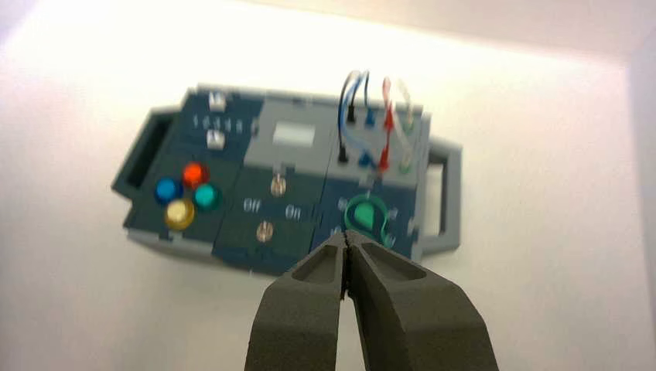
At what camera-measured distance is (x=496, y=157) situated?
1.511ft

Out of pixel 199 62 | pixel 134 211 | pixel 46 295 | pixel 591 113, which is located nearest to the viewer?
pixel 134 211

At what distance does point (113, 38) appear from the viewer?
25.12 inches

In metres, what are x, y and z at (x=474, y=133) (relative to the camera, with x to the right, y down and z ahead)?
(0.218, -0.078, 0.482)

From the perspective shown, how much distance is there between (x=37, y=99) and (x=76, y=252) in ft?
1.079

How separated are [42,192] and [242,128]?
34.4 centimetres

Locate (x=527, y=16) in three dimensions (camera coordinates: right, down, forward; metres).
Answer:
(0.312, -0.264, 0.504)

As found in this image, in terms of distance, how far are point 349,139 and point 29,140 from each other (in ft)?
1.761

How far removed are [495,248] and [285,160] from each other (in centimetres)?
27.9

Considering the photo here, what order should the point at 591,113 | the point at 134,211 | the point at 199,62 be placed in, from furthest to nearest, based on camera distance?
the point at 199,62
the point at 591,113
the point at 134,211

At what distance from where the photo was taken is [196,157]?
388mm

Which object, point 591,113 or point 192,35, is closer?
point 591,113

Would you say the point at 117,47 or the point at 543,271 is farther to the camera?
the point at 117,47

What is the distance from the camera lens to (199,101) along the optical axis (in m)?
0.426

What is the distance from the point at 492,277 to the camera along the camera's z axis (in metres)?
0.390

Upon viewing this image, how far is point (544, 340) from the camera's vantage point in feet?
1.167

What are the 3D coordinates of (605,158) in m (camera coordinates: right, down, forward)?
(0.384, -0.038, 0.448)

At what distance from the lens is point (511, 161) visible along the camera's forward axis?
456 mm

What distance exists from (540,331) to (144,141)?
1.677ft

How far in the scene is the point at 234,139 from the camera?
1.299ft

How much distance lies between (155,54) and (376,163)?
49.6 centimetres

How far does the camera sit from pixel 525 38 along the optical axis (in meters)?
0.533

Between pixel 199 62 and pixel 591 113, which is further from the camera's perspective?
pixel 199 62
